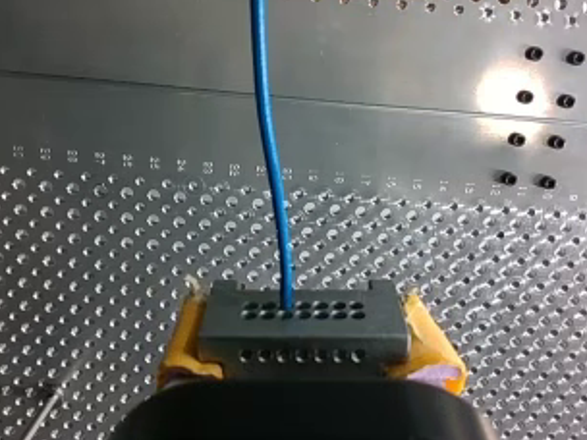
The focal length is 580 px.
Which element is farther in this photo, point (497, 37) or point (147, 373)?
point (147, 373)

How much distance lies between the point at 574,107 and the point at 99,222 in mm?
365

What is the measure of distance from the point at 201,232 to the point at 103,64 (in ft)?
0.460

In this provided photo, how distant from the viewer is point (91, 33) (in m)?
0.411

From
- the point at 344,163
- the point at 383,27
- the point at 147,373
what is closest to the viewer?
the point at 383,27

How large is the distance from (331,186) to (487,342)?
188 millimetres

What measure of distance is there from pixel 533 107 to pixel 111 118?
30.9 cm

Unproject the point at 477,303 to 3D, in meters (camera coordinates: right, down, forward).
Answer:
(0.150, 0.068, 0.472)

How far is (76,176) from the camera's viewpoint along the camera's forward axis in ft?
1.441

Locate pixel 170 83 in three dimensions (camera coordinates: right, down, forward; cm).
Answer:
(-8.8, -9.8, 42.1)

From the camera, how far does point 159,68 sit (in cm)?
41.8

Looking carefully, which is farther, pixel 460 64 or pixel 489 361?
pixel 489 361

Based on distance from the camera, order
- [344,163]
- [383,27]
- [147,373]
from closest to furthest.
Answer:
[383,27], [344,163], [147,373]

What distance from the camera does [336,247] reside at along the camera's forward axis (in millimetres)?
457

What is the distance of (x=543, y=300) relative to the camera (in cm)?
47.1

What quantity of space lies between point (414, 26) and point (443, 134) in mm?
80

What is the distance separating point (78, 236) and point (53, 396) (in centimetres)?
14.2

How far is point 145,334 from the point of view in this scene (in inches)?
18.78

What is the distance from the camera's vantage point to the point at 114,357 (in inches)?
19.00

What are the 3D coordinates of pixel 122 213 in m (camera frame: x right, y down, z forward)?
(-0.131, -0.005, 0.448)

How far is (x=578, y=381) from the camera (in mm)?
493

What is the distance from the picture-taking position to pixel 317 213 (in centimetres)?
44.9
